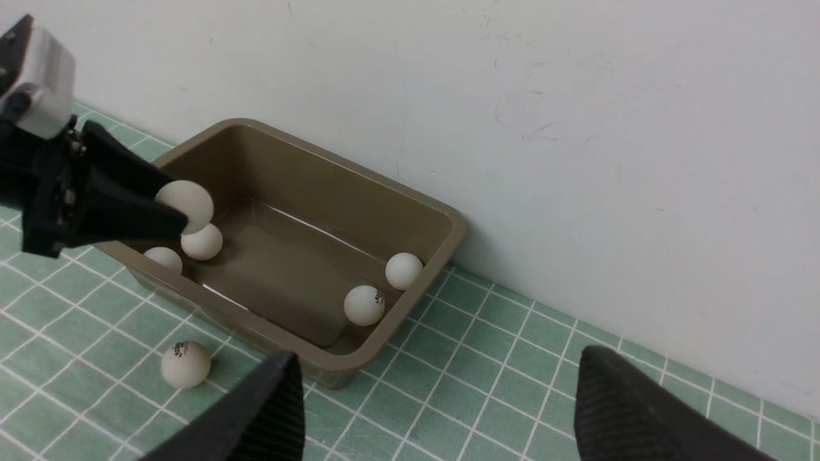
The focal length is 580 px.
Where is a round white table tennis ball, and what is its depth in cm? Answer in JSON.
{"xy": [180, 194], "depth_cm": 41.0}
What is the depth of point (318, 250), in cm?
64.3
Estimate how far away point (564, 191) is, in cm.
53.6
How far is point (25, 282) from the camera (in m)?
0.559
